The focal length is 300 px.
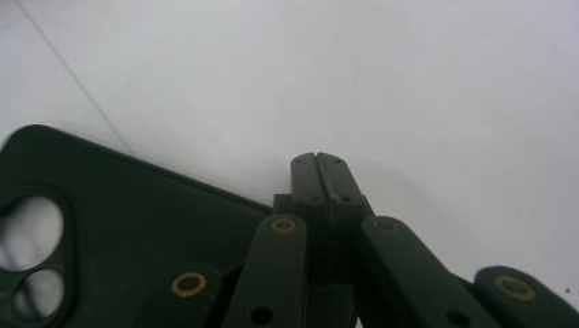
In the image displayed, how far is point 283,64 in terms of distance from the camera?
145 millimetres

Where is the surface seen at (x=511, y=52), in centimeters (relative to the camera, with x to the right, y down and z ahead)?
(10.8, -5.4, 14.3)

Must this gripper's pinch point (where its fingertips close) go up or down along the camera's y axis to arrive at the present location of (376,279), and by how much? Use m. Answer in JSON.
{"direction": "down", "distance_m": 0.017}

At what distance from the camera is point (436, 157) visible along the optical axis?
131 millimetres

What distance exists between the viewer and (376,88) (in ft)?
0.460

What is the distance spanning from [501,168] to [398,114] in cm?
5.0

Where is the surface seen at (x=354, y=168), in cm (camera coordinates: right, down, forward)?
(2.9, 0.2, 13.1)

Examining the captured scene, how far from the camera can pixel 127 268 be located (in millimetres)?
98

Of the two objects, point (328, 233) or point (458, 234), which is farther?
point (458, 234)

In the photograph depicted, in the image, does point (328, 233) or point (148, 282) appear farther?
point (148, 282)

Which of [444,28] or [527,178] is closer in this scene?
[527,178]

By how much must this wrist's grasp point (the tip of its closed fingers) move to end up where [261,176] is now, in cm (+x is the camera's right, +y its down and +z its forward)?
(-2.1, -0.1, 1.9)

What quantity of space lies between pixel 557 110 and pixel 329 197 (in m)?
0.130

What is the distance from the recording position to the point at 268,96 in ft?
0.461

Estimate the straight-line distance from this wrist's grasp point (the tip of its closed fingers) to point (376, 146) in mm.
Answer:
39

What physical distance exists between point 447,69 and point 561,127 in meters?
0.056

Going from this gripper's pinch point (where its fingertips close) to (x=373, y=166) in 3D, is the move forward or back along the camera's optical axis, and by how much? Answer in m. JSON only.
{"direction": "forward", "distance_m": 0.018}

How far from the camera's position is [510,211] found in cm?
12.4

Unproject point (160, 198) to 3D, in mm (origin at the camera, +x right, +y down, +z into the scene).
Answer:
(-45, 12, 105)

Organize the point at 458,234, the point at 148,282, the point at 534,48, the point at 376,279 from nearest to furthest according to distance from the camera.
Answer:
1. the point at 376,279
2. the point at 148,282
3. the point at 458,234
4. the point at 534,48

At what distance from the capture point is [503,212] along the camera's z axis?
0.406ft

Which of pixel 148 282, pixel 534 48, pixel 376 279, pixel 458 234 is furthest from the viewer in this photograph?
pixel 534 48

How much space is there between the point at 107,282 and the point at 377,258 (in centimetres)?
8.8

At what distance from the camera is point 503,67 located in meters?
0.141

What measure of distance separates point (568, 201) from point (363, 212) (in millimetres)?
109

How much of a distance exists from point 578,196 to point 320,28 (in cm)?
13.6

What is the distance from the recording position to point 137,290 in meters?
0.097
